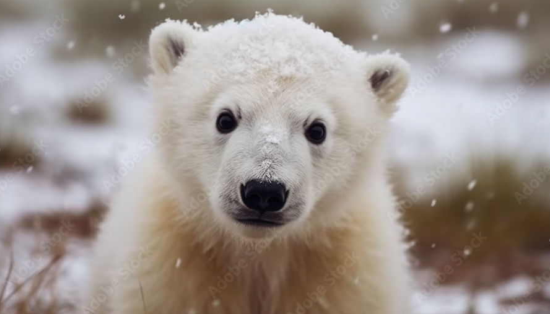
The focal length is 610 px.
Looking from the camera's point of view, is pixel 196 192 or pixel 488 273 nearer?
pixel 196 192

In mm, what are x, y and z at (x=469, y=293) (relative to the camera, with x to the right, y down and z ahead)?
(1711, 1200, 5358)

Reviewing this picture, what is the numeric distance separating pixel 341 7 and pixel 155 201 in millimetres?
8291

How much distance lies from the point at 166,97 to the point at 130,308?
109 centimetres

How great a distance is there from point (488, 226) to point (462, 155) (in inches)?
34.6

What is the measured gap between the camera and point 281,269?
318cm

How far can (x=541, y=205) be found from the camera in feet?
21.2

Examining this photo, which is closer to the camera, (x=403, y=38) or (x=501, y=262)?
(x=501, y=262)

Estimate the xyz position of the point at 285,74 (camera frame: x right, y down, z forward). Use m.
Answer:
(0.05, -0.38, 2.83)

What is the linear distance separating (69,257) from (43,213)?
2.90ft

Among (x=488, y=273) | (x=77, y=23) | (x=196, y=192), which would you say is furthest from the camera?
(x=77, y=23)

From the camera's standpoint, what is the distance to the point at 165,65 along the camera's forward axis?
328 centimetres

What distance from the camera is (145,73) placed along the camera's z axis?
9368mm

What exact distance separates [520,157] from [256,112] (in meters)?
4.85

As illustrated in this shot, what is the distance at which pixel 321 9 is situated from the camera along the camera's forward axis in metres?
10.7

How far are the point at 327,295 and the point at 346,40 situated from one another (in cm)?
733

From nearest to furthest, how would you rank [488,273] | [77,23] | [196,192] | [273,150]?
[273,150] < [196,192] < [488,273] < [77,23]

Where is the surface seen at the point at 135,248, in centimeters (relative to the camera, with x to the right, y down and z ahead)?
(-72, 47, 313)

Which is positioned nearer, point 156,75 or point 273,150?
point 273,150

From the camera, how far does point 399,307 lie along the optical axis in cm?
332

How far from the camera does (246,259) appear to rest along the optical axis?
10.4 feet

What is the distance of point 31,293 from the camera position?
8.94ft

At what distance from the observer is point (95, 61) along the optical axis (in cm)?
907
